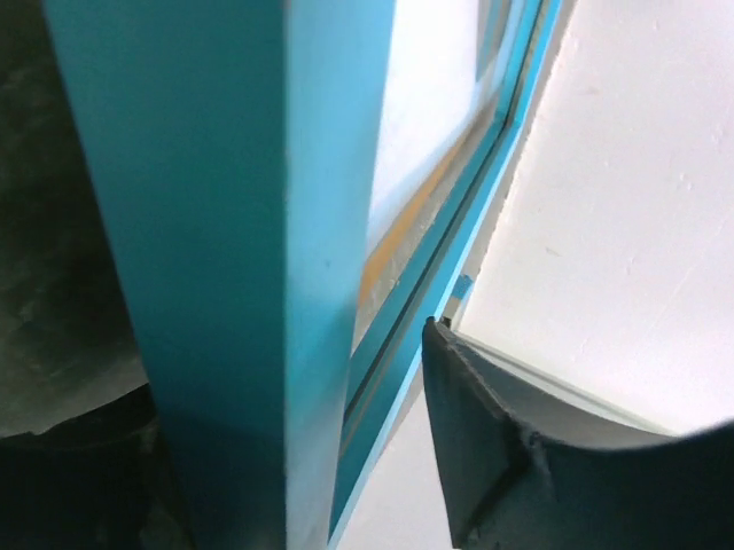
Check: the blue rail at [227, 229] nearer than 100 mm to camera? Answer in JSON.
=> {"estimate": true}
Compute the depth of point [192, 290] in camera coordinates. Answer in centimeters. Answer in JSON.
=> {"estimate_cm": 5.9}
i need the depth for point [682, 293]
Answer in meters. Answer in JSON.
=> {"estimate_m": 0.633}
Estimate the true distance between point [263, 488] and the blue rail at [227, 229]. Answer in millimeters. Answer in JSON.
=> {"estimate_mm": 49}
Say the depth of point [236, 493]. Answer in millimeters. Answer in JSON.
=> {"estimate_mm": 83}
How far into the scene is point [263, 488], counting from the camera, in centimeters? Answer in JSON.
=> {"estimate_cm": 8.2}
